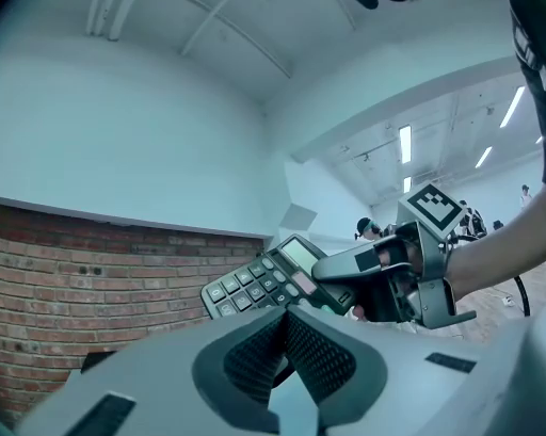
> I want to know how far point [272, 158] is from the camera.
a. 1.36 m
b. 0.95 m
a. 1.36 m
> How far does the camera sit from point [260, 238]?
a. 1.22 m
b. 0.87 m
a. 1.22 m
> Relative to point [191, 259], how far back does point [221, 133] sit?
a. 0.28 m
b. 0.15 m
a. 0.28 m
> Roughly how far is point [331, 197] from point [272, 158] in the actual scene?
a. 1.46 m
b. 0.80 m
a. 1.46 m
> If I'm looking through this camera, how far away is point [386, 258]?
a. 0.14 m
b. 0.68 m
c. 0.24 m
d. 0.40 m
a. 0.14 m
> Depth estimate for point [331, 197], please.
a. 2.46 m
b. 1.42 m
a. 2.46 m
> Tell me the distance from the viewpoint to point [424, 132].
a. 3.16 m
b. 2.24 m
b. 2.24 m
